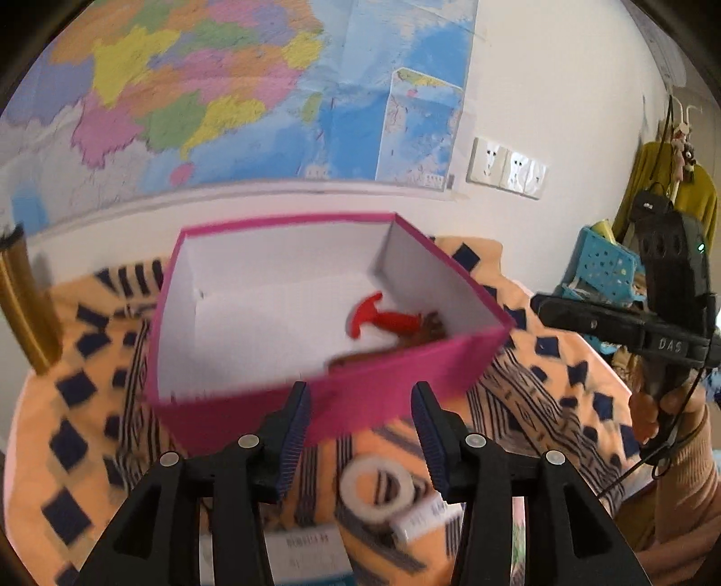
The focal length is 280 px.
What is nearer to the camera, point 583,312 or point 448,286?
point 583,312

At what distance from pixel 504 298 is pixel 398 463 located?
374mm

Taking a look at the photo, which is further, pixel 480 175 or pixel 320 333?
pixel 480 175

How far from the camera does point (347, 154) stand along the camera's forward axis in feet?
1.105

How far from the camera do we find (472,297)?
0.896 ft

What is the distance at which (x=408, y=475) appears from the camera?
0.662ft

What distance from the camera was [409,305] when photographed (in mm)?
381

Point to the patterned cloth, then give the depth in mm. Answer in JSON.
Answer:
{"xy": [563, 406], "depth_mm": 277}

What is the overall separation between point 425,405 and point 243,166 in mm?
348

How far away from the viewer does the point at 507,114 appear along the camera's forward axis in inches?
13.97

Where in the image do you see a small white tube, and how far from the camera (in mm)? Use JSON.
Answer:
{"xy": [419, 523], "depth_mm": 159}

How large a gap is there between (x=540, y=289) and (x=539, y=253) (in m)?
0.161

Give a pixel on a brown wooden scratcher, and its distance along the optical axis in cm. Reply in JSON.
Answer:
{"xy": [419, 336], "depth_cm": 31.0}

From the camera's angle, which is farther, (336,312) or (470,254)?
(470,254)

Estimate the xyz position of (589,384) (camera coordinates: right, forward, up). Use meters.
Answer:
(0.345, 0.306, -0.102)

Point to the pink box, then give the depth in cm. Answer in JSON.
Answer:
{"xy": [252, 406], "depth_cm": 14.7}

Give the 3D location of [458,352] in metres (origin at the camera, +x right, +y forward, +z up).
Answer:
(0.076, 0.207, -0.028)

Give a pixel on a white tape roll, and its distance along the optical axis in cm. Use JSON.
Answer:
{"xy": [383, 489], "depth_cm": 19.8}

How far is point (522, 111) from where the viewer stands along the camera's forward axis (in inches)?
13.99

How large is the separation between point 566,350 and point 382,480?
0.373 meters

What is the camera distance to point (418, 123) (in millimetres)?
335

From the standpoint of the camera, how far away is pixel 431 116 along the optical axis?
1.085 feet
